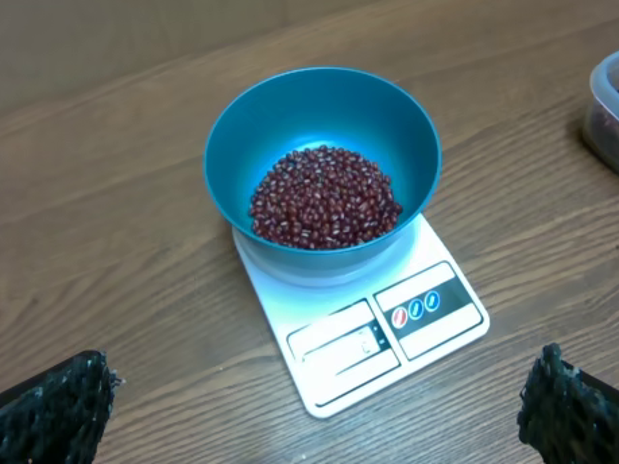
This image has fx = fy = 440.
| fingertips to the bowl at <333, 107> | 30.6 centimeters. |
| the scale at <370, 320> forward distance from tips along the gripper's pointing direction | 19.2 centimeters. |
| hand lateral shift for the scale | Right 3.4 centimeters. |
